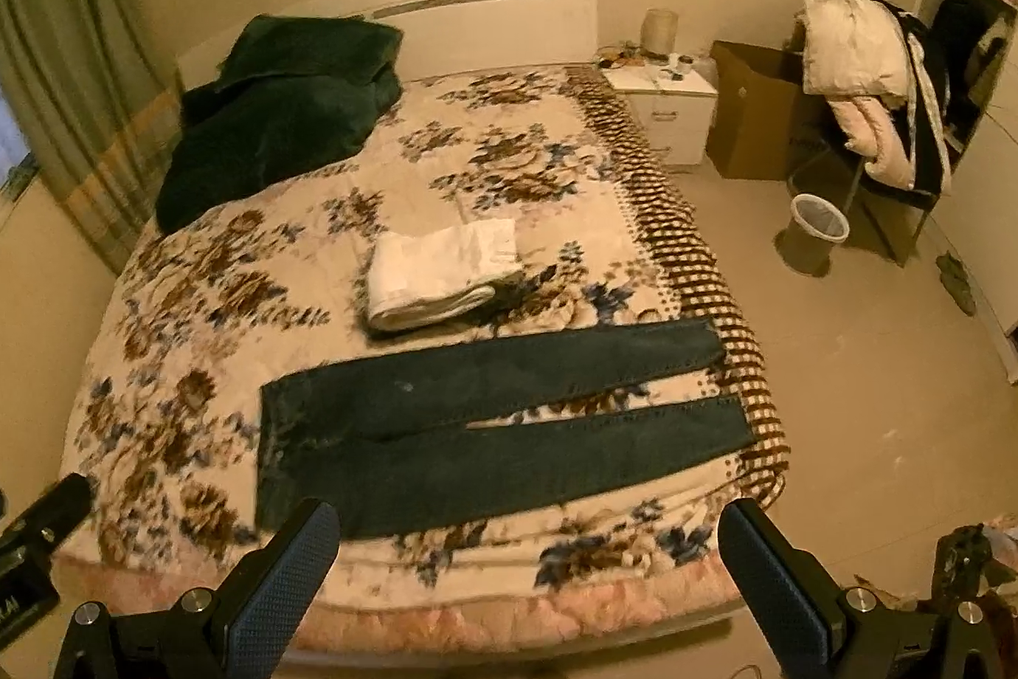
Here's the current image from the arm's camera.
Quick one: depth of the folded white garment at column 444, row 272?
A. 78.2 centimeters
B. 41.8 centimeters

A

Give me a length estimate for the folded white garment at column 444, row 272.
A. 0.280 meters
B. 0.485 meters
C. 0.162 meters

A

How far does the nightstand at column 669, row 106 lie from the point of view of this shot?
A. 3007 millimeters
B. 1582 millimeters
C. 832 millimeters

B

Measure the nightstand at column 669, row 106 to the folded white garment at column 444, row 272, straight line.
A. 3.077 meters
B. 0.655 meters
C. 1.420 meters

C

